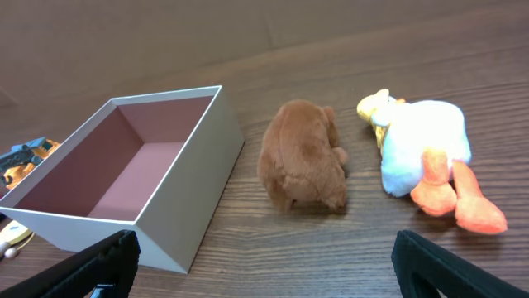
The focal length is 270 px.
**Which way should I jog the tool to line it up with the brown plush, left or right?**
Right, judging by the image.

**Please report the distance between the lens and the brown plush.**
Estimated at 23.5 cm.

